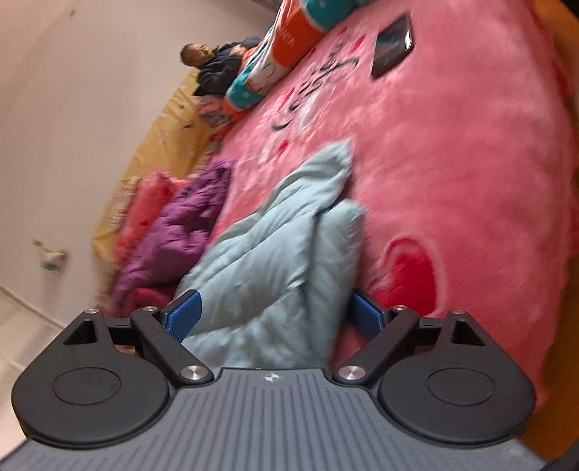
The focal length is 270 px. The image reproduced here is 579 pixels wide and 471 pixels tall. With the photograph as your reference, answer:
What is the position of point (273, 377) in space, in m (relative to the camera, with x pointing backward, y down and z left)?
(-0.061, 0.034, 0.002)

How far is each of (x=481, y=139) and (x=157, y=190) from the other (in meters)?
1.47

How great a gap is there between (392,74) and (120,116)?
7.299 feet

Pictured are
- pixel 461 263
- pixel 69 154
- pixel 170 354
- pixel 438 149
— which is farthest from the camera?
pixel 69 154

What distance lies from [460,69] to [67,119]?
8.294ft

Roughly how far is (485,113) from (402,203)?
81 mm

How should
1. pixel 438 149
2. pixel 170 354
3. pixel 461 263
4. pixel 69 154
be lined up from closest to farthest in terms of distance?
pixel 170 354, pixel 461 263, pixel 438 149, pixel 69 154

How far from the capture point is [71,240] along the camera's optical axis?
168.9 centimetres

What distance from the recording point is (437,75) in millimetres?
163

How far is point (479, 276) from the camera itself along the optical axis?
0.09 meters

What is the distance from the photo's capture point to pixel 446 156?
134mm

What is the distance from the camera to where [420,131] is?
161 millimetres

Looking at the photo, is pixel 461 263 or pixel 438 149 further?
pixel 438 149

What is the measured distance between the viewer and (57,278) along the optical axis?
1.63 m

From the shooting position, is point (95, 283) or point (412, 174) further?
point (95, 283)

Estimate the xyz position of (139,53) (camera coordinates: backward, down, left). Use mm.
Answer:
(-1665, -1597, 1221)

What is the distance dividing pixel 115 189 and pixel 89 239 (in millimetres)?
454

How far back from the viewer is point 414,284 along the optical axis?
0.401ft

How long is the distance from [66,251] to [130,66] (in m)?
1.61

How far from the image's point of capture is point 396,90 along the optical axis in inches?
8.15

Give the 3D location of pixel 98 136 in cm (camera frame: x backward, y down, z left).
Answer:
(-169.0, -83.0, 147.2)

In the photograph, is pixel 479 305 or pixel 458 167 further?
pixel 458 167

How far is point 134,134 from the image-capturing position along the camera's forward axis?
1801mm
